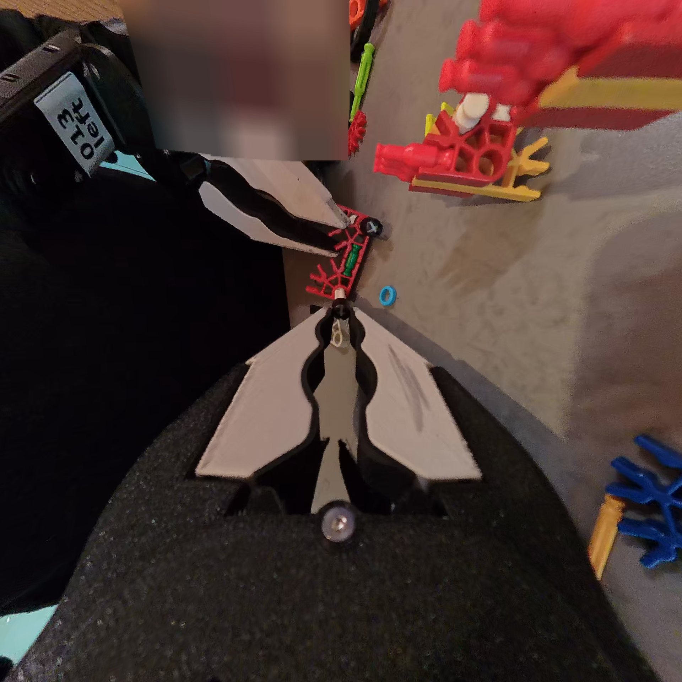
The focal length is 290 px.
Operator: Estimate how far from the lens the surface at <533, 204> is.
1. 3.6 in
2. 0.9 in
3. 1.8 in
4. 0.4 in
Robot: 1
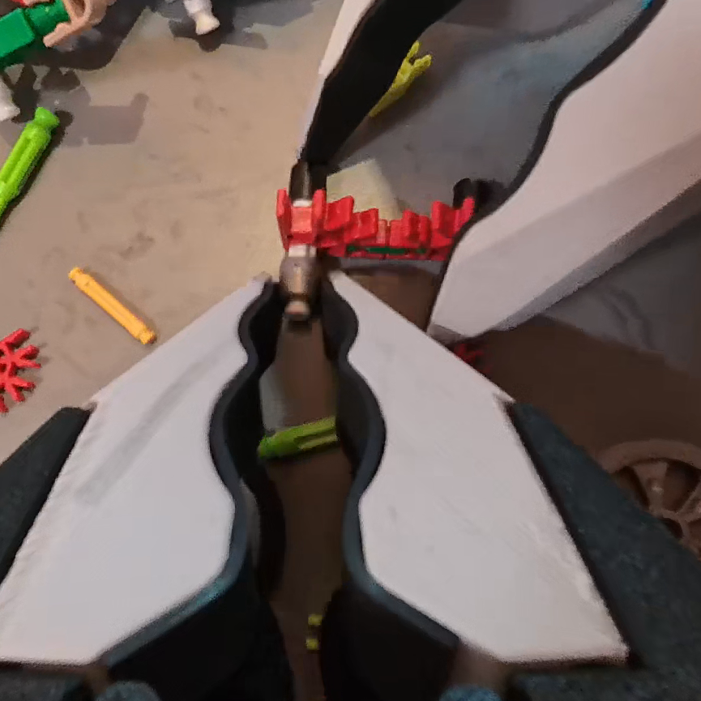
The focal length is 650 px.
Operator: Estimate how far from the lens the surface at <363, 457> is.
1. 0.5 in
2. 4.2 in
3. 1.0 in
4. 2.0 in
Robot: 2
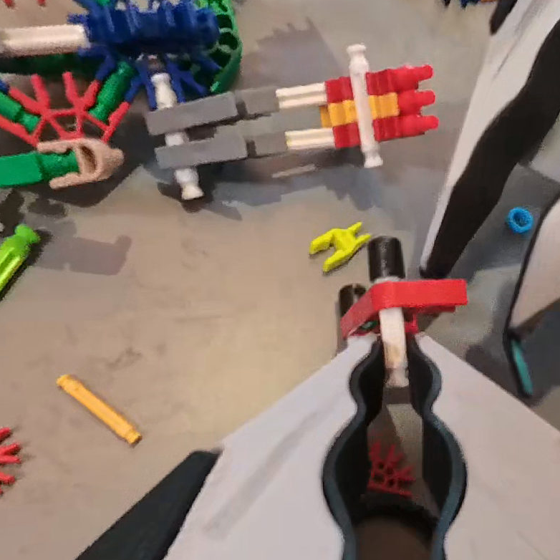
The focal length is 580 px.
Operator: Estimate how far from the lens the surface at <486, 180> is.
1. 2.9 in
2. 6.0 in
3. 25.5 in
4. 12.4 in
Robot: 2
